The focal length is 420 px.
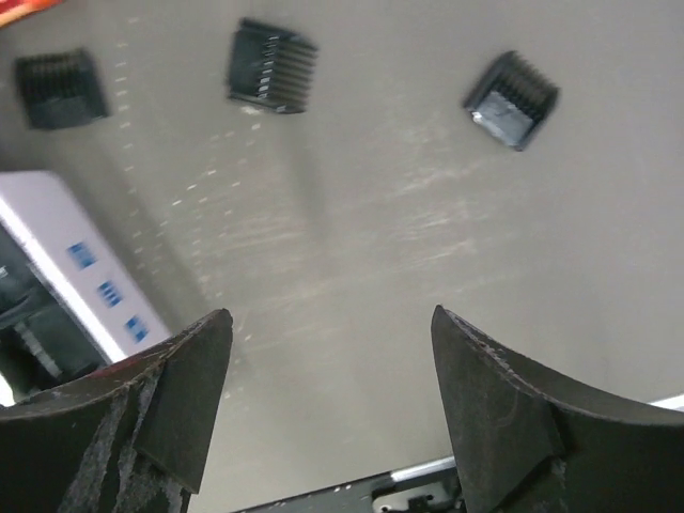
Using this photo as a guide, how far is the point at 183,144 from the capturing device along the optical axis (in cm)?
27.9

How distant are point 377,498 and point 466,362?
0.31 metres

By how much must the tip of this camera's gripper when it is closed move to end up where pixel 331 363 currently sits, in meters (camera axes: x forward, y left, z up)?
(0.180, 0.004, -0.061)

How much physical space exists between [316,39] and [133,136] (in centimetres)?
13.6

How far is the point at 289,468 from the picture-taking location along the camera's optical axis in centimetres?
35.8

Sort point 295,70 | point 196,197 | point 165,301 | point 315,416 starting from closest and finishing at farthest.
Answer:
point 295,70
point 196,197
point 165,301
point 315,416

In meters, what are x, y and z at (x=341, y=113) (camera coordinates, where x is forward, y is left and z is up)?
(0.275, 0.000, 0.096)

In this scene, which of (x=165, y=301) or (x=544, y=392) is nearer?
(x=544, y=392)

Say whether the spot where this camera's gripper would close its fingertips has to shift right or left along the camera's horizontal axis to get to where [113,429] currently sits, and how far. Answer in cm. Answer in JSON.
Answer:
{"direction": "left", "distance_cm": 3.5}

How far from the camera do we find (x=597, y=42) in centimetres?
26.5

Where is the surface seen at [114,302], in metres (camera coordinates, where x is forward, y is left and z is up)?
(0.273, 0.149, -0.028)

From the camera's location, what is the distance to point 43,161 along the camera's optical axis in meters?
0.28

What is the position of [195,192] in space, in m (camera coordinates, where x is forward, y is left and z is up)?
(0.288, 0.101, 0.046)

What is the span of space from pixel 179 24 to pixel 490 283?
273mm

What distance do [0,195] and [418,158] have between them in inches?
9.78

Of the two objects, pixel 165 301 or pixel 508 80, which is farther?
pixel 165 301

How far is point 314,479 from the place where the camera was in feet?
1.19

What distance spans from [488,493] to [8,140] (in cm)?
34.0

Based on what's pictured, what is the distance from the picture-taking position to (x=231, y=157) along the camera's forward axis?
28.2 cm

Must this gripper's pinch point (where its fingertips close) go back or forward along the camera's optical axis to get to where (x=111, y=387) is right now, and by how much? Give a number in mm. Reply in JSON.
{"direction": "back", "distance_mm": 70}

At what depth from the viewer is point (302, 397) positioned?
0.34 m

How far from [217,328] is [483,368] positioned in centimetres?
8.0

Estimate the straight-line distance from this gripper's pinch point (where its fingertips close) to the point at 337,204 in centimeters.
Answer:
15.5

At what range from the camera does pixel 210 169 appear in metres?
0.28

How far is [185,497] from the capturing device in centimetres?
10.4

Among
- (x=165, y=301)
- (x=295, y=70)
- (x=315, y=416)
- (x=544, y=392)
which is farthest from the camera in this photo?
(x=315, y=416)

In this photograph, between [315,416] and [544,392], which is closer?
[544,392]
